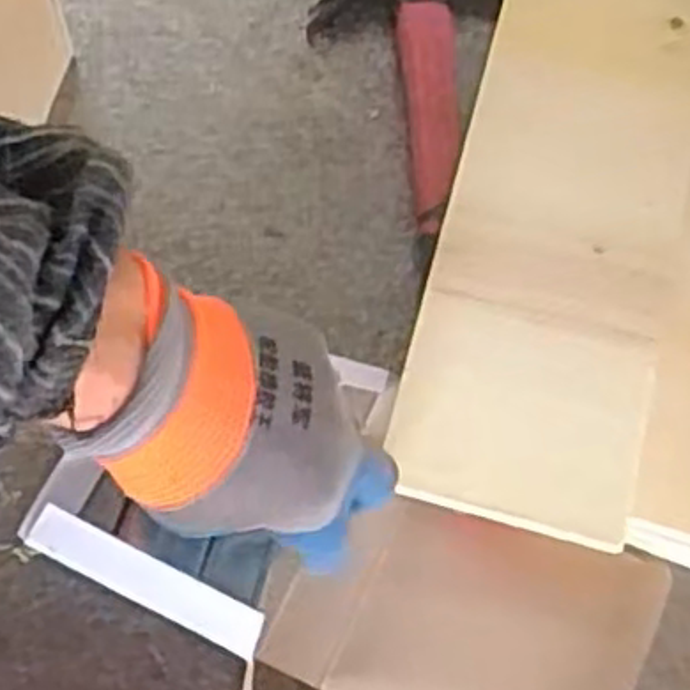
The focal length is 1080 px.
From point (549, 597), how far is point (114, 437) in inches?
9.09

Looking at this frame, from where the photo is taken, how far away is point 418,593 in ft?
1.625

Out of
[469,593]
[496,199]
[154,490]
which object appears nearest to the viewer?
[154,490]

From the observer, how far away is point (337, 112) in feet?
1.986

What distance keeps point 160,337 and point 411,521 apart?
17.9 cm

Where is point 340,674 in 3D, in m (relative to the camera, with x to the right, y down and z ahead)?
(-0.002, 0.152, 0.494)

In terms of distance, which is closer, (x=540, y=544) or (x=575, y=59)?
(x=540, y=544)

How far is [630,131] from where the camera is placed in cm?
57.0

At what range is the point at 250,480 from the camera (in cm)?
39.4

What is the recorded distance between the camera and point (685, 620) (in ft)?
1.693

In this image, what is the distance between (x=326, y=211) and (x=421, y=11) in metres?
0.128

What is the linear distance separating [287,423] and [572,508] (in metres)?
0.155

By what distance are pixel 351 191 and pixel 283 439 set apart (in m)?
0.220

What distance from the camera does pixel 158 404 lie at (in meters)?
0.371

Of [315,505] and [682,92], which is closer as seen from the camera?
[315,505]

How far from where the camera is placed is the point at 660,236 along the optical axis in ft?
1.793

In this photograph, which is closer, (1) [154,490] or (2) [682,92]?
(1) [154,490]

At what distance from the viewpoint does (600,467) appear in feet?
1.623

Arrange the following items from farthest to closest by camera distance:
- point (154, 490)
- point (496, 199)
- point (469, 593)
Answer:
point (496, 199) > point (469, 593) > point (154, 490)

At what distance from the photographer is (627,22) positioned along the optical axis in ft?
1.966

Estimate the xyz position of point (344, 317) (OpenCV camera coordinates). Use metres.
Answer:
(0.000, -0.014, 0.557)

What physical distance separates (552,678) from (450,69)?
322 millimetres

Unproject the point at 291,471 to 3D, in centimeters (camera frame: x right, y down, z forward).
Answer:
(-2.0, 4.7, 40.0)
